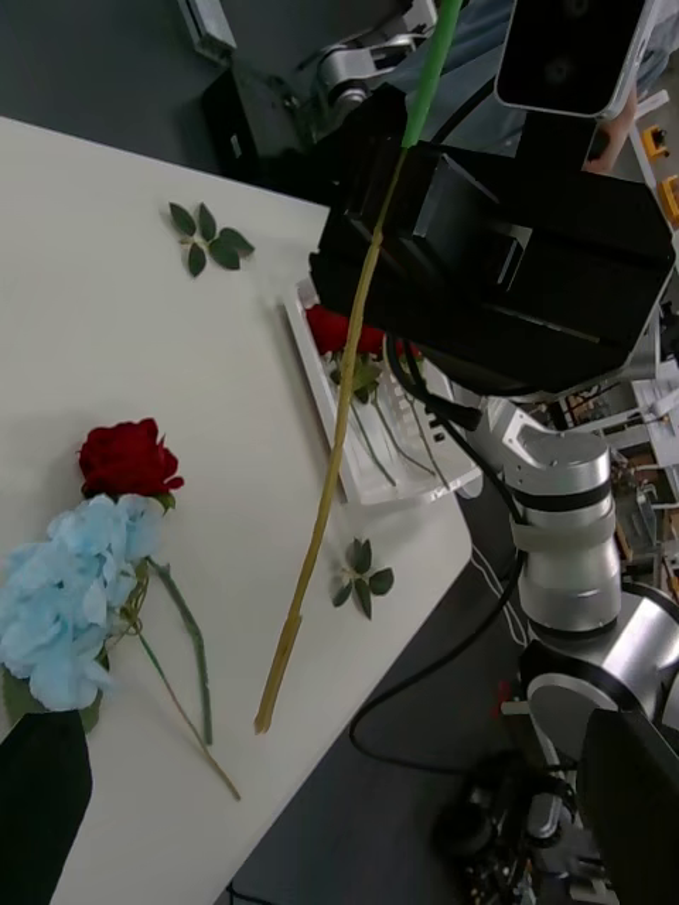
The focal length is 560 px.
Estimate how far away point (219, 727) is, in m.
0.517
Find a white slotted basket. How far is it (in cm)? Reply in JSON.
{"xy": [360, 475], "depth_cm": 83.1}
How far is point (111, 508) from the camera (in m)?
0.418
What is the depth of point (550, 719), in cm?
42.7
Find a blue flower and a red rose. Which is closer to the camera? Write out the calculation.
Blue flower: at (55, 611), depth ≈ 36.4 cm
Red rose: at (128, 457), depth ≈ 45.4 cm
Comparison: 36.4 < 45.4
Closer: blue flower
